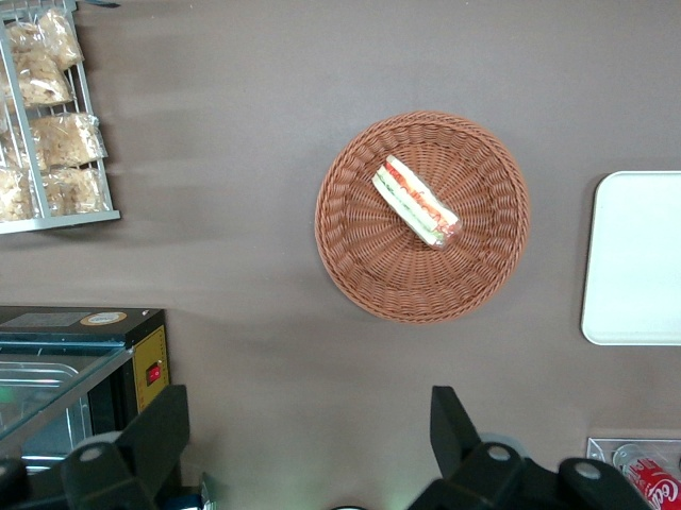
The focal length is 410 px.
The z-distance from the camera to the sandwich is 522 mm.
Edge to edge, the round reddish-brown wicker basket spans 291 mm.
The span of the sandwich from edge to edge is 51 mm.
